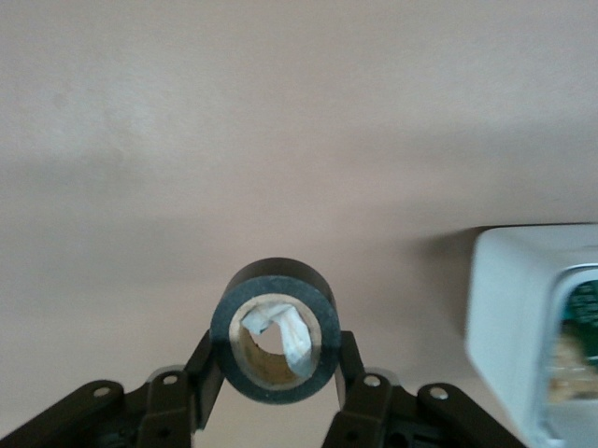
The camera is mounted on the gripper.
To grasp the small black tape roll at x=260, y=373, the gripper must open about 2 in.
